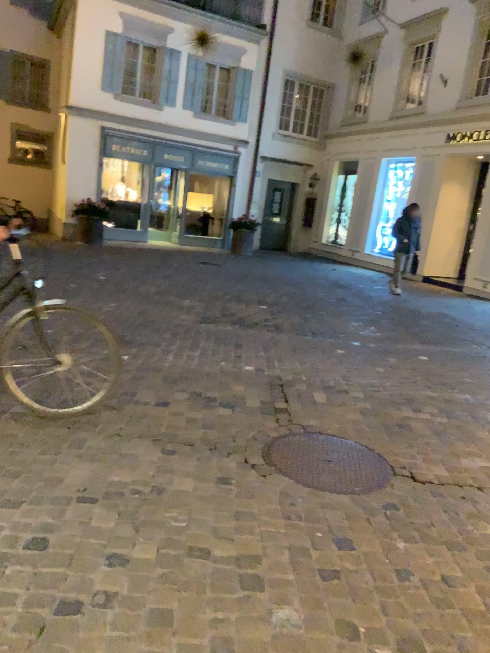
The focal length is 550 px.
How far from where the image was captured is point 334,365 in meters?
4.87

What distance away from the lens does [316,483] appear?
282cm

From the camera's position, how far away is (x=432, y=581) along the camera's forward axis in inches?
83.7

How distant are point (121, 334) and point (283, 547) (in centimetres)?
314

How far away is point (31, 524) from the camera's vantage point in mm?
2143

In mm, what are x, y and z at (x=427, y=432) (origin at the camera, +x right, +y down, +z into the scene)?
(1211, 701, 3657)

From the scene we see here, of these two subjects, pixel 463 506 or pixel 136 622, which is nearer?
pixel 136 622

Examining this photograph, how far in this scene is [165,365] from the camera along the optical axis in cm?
431

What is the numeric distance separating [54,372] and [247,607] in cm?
233

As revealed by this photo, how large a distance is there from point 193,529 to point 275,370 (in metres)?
2.37

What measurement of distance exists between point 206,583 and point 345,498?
0.97m

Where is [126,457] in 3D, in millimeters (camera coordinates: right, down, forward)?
(-607, 674, 2824)

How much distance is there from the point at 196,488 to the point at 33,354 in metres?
1.94

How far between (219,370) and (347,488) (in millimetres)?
1787

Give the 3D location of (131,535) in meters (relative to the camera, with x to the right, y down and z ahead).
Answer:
(-0.44, 0.82, 2.16)

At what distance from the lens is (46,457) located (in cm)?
271

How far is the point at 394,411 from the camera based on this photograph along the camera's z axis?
13.0ft

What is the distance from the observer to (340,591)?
200cm

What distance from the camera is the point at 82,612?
1.74m
